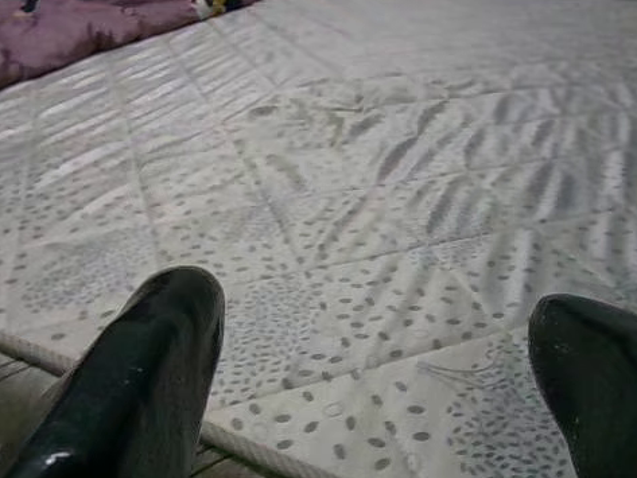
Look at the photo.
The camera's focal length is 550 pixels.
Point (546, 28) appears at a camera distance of 101.3 centimeters.
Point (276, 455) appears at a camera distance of 27.3 centimeters.
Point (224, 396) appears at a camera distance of 30.7 centimeters.
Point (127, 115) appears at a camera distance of 67.2 centimeters.
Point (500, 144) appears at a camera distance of 58.4 centimeters.
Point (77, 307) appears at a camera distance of 37.8 centimeters.
